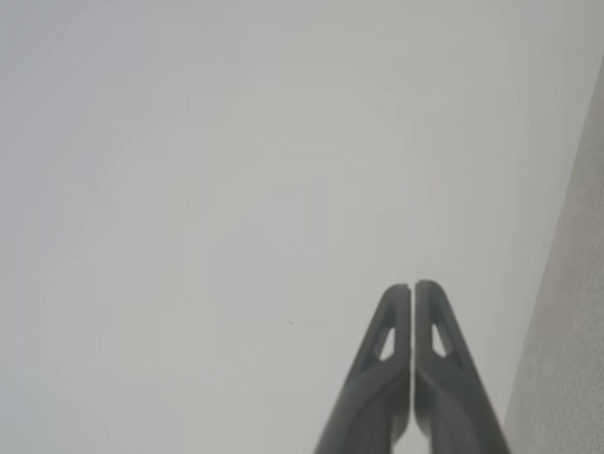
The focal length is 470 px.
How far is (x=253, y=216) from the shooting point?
612 mm

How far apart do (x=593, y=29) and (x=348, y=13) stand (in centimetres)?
27.0

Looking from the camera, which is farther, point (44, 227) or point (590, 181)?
point (44, 227)

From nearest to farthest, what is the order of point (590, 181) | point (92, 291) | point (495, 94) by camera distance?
point (590, 181), point (495, 94), point (92, 291)

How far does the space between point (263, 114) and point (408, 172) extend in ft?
0.590

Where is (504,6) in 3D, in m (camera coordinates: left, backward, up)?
(-0.212, -0.462, 0.235)

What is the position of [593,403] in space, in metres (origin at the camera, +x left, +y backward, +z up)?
(-0.198, -0.291, -0.123)

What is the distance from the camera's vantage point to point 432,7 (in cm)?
47.1

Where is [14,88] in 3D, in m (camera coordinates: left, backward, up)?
(0.296, -0.552, 0.145)

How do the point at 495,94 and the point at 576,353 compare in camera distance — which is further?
the point at 495,94

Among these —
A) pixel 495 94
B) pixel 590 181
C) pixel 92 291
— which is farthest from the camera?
pixel 92 291

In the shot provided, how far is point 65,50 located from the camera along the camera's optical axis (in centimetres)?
52.4

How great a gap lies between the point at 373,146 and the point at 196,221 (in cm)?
24.1

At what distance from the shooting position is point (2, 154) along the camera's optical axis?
1.963 ft

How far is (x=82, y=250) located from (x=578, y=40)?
0.651 metres

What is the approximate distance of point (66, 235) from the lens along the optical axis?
0.649 metres

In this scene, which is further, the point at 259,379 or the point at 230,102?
the point at 259,379

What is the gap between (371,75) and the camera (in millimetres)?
511

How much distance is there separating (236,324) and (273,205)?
7.87 inches

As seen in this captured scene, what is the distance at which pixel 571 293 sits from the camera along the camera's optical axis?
363mm

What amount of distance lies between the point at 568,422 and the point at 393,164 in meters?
0.327

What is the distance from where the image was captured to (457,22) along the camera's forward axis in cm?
47.3

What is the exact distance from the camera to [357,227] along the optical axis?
59.6cm
